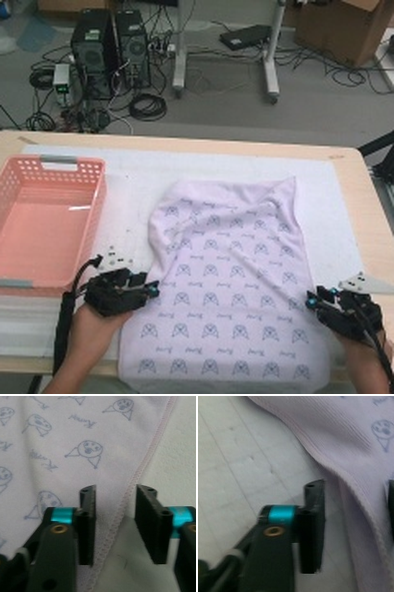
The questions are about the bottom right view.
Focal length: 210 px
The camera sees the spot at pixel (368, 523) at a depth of 3 inches.
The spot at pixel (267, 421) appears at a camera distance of 5 inches.
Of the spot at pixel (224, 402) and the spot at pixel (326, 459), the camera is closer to the spot at pixel (326, 459).
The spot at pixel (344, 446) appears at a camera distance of 4 inches.
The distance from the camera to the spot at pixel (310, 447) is 4 inches.
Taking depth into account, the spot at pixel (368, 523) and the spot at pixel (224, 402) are 5 inches apart.
